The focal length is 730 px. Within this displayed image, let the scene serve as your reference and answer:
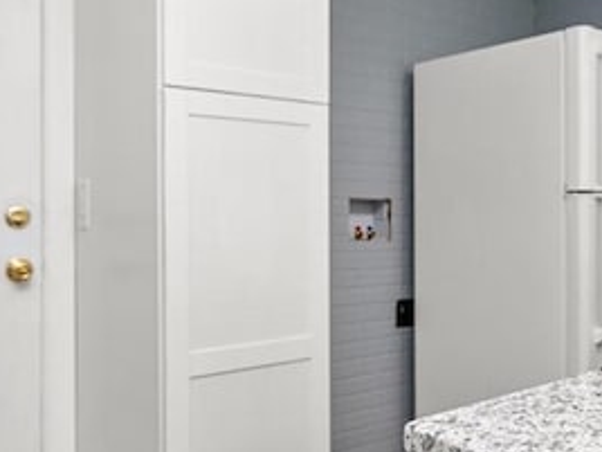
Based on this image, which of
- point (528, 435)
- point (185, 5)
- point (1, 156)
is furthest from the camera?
point (1, 156)

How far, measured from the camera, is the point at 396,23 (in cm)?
282

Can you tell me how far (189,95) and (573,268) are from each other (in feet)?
4.26

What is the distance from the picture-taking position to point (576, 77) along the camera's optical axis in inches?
86.8

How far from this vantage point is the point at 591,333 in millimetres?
2234

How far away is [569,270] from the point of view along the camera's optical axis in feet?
7.36

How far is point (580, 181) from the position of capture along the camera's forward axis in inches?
87.0

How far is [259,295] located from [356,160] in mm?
991

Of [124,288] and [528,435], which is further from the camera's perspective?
[124,288]

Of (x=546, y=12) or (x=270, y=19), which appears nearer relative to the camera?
(x=270, y=19)

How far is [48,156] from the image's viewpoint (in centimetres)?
210

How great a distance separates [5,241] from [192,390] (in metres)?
0.68

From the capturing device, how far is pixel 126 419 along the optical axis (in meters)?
1.88

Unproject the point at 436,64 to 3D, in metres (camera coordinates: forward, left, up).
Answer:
(2.68, -0.51, 0.61)

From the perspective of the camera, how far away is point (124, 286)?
189cm

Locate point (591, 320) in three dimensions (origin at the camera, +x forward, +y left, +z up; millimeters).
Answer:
(2236, -930, -303)

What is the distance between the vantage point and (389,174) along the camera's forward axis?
282 centimetres

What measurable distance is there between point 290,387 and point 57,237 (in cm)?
76

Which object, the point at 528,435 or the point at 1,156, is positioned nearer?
the point at 528,435

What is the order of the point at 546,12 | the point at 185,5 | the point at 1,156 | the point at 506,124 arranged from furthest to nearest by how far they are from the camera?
the point at 546,12
the point at 506,124
the point at 1,156
the point at 185,5

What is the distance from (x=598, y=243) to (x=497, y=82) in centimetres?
66

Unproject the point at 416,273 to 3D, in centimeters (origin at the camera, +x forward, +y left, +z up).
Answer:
(281, -46, -18)

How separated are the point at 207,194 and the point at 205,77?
0.90 feet
